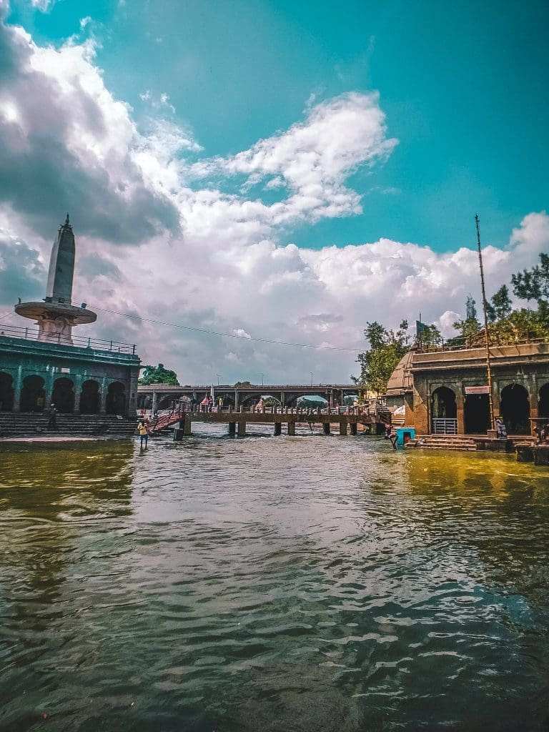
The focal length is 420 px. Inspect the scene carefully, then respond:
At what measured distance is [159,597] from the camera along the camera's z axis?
215 inches

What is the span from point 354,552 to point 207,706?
4405 mm

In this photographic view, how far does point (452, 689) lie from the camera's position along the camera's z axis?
12.3 feet

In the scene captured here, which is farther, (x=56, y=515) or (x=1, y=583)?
(x=56, y=515)

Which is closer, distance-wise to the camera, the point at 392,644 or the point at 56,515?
the point at 392,644

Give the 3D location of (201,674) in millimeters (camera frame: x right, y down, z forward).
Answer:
(-680, 2861, 3916)

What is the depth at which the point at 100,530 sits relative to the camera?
28.1 feet

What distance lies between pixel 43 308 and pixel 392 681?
144ft

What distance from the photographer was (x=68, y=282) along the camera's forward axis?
140ft

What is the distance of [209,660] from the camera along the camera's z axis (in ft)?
13.6

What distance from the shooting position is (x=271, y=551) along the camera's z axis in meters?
7.37

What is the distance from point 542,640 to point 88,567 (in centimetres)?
607

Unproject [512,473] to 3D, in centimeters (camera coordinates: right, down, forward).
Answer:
(1015, 460, 1803)

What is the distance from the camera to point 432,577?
20.7 ft

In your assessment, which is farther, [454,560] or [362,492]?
[362,492]

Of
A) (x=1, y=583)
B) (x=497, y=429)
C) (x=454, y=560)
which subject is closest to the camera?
(x=1, y=583)

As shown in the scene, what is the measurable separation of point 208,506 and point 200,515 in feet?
3.51

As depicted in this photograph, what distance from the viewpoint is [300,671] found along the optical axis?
3973 mm

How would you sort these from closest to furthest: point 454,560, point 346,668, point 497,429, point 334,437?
point 346,668
point 454,560
point 497,429
point 334,437

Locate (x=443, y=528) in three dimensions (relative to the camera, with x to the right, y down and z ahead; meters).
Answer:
(3.63, 3.49, 9.06)

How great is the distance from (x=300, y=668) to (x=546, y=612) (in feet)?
10.9

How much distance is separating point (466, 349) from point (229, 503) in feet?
93.0

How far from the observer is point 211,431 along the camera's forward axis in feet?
205
